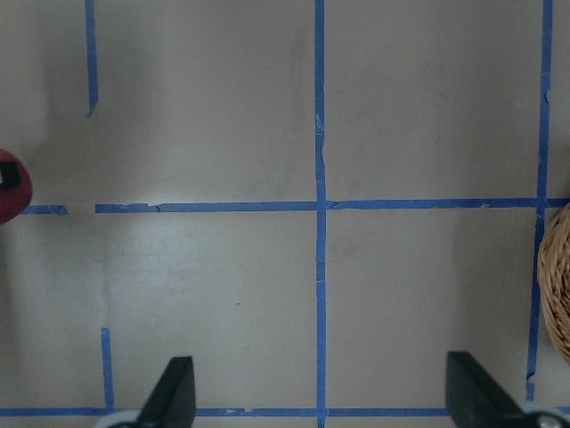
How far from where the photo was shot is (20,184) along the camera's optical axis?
0.37 meters

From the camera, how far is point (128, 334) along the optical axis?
1.553ft

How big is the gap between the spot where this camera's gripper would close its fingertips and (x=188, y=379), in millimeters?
50

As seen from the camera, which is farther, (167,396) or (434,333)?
(434,333)

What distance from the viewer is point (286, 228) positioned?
1.497 feet

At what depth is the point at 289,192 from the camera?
1.483 ft

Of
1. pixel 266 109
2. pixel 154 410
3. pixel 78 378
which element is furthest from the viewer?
pixel 78 378

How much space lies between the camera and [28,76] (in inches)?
17.53

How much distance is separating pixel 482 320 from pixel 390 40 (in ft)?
1.05

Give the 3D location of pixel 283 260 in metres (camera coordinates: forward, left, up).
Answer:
(0.460, 0.004, -0.052)

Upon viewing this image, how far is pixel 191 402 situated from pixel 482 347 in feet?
1.38

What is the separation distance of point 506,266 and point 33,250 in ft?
1.73

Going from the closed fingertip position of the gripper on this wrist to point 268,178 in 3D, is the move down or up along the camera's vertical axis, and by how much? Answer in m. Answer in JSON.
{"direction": "up", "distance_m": 0.096}

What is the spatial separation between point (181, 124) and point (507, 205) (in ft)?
1.19

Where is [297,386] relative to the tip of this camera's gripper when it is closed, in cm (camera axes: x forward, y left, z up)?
(31.5, -0.1, -14.0)

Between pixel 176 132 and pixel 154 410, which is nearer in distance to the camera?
pixel 154 410

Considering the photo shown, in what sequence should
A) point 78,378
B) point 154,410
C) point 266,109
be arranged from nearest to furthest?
point 154,410 < point 266,109 < point 78,378

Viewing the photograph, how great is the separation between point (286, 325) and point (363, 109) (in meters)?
0.25

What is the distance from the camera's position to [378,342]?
0.47 meters

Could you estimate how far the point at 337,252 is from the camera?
18.04 inches

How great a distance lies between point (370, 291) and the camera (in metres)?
0.46

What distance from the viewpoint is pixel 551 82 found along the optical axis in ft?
1.43

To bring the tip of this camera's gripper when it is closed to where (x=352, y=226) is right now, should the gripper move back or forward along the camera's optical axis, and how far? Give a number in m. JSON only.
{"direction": "forward", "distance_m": 0.294}

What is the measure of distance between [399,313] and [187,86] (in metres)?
0.34

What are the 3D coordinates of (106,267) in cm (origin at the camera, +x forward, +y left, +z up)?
(46.5, 20.3, -6.0)

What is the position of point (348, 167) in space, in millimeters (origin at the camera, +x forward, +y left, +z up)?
(448, -67, 51)

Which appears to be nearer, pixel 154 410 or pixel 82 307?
pixel 154 410
